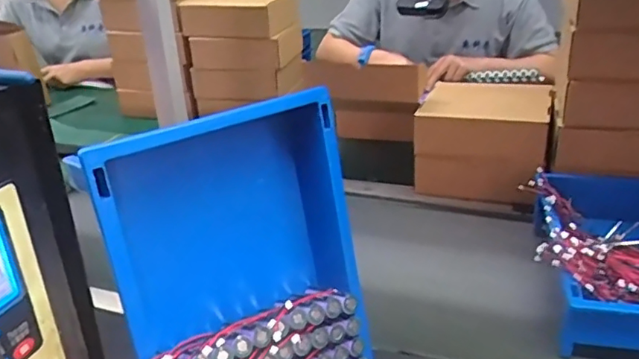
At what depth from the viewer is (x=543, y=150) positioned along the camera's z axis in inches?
36.28

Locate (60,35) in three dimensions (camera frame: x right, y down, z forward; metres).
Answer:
(-0.758, -0.422, 1.647)

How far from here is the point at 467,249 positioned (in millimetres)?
834

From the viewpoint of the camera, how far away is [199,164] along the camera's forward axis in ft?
1.615

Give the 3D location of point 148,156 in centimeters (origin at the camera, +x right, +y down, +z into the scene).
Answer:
(-13.8, -1.8, 45.3)

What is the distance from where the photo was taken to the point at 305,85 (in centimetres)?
105.0

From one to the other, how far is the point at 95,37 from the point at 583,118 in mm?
1334

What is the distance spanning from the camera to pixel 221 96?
131.2cm

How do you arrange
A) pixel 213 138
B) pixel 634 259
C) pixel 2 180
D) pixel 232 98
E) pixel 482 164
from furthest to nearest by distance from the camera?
pixel 232 98
pixel 482 164
pixel 634 259
pixel 213 138
pixel 2 180

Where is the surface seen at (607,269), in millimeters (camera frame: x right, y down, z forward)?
(311, 97, 607)

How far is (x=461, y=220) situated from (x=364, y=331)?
0.430 m

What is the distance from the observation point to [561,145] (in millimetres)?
899

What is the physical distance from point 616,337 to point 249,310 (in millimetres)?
383

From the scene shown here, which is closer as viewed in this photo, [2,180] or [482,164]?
[2,180]

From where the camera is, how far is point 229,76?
1.268m

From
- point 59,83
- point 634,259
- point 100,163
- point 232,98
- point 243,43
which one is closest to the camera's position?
point 100,163

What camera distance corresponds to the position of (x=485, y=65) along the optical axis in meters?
1.352

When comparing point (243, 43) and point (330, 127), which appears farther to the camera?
point (243, 43)

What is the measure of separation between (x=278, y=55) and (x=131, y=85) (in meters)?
0.384

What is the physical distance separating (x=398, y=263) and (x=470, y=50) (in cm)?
82.3

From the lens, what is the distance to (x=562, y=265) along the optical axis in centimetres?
61.7

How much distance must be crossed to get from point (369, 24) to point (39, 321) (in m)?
1.151

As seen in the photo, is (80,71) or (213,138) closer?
(213,138)
